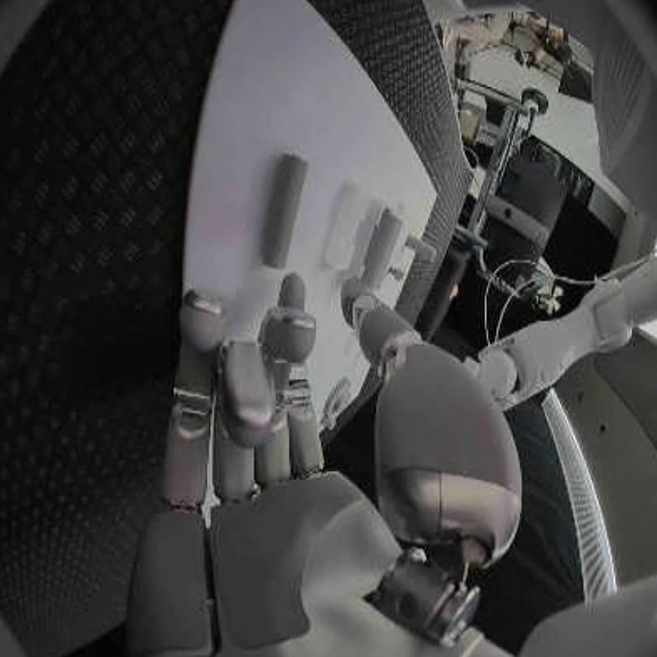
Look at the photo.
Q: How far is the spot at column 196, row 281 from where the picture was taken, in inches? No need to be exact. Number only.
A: 4
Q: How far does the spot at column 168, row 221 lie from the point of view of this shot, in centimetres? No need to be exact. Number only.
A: 8
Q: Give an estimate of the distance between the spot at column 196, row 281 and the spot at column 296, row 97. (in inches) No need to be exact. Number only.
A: 4
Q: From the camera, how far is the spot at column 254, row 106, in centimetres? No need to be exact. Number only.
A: 8
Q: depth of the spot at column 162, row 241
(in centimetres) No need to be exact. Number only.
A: 8
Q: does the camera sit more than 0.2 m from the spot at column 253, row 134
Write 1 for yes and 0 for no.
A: 0
